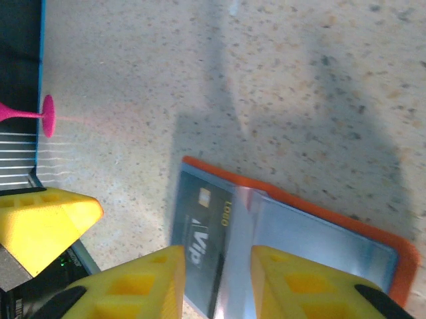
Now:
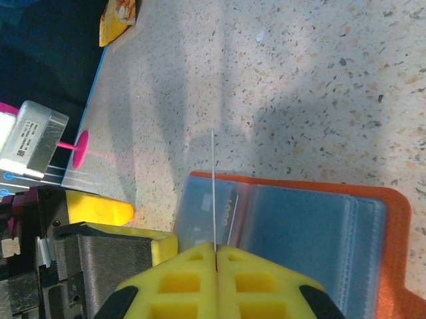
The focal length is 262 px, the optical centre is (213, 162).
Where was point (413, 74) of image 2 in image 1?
[394, 88]
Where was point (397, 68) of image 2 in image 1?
[380, 78]
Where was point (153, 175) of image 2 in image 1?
[136, 156]
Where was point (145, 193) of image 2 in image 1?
[131, 174]
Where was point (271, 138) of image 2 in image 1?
[254, 135]
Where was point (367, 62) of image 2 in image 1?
[351, 65]
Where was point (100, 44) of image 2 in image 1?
out of view
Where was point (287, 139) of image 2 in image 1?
[269, 139]
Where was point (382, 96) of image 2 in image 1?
[364, 107]
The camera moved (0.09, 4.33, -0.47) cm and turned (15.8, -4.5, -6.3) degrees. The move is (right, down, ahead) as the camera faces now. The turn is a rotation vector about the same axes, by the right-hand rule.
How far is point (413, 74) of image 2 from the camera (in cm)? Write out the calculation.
In image 1: (394, 88)
Lens distortion: small
Without the rotation = (394, 88) rotated by (-15.8, 4.5, 6.3) degrees = (424, 182)
Shift in y = 182 − 74 = 108 px
Pixels from centre = 182 − 162 = 20 px
Depth = (focal length × move down − pixels from centre × move ahead) ÷ shift = (262 × 4.33 − 20 × (-0.47)) ÷ 108 = (1134.46 − (-9.4)) ÷ 108 = 1143.86 ÷ 108 = 10.6 cm
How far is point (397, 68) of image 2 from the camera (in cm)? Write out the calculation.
In image 1: (380, 78)
Lens distortion: small
Without the rotation = (380, 78) rotated by (-15.8, 4.5, 6.3) degrees = (408, 170)
Shift in y = 170 − 68 = 102 px
Pixels from centre = 170 − 162 = 8 px
Depth = (focal length × move down − pixels from centre × move ahead) ÷ shift = (262 × 4.33 − 8 × (-0.47)) ÷ 102 = (1134.46 − (-3.76)) ÷ 102 = 1138.22 ÷ 102 = 11.2 cm
